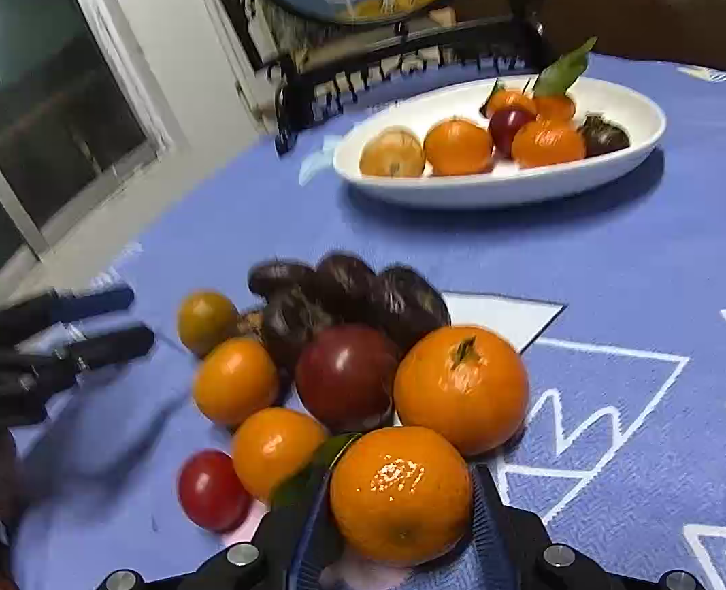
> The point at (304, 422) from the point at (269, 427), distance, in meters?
0.013
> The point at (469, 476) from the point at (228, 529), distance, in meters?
0.098
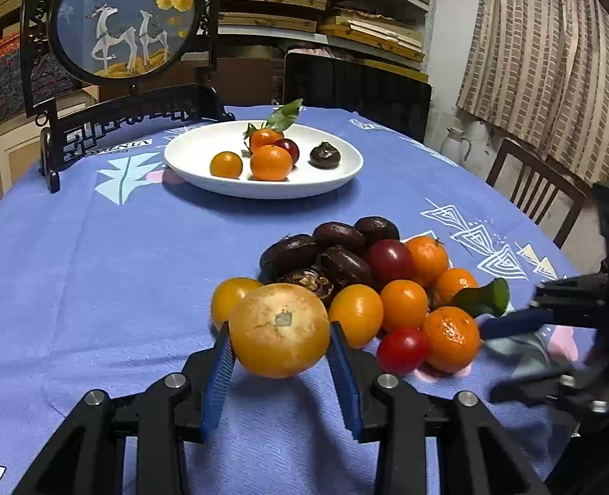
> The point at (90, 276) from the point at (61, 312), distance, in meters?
0.041
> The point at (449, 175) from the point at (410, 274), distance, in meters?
0.376
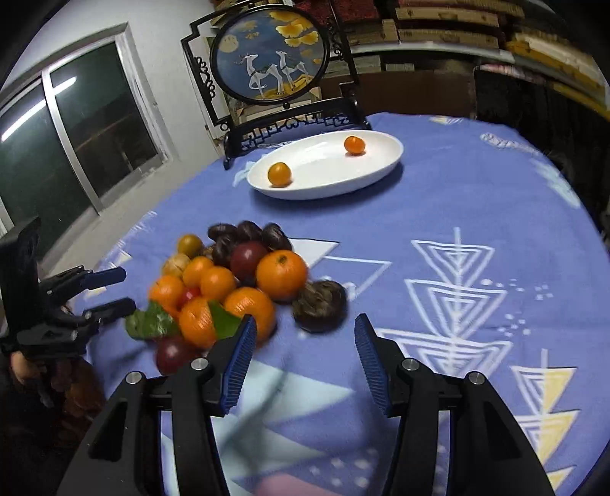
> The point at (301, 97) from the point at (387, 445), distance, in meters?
1.501
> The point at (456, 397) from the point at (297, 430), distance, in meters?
0.100
